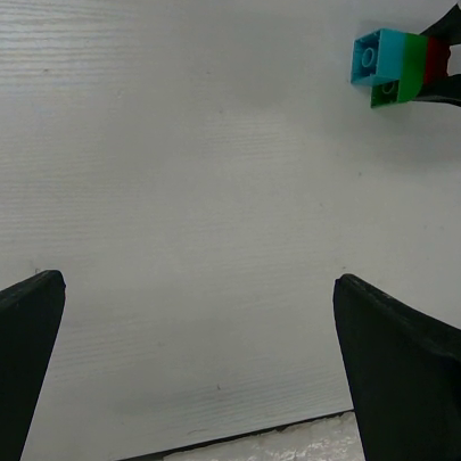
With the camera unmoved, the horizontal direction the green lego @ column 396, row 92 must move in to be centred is left.
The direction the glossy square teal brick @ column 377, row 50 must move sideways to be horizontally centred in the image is left.
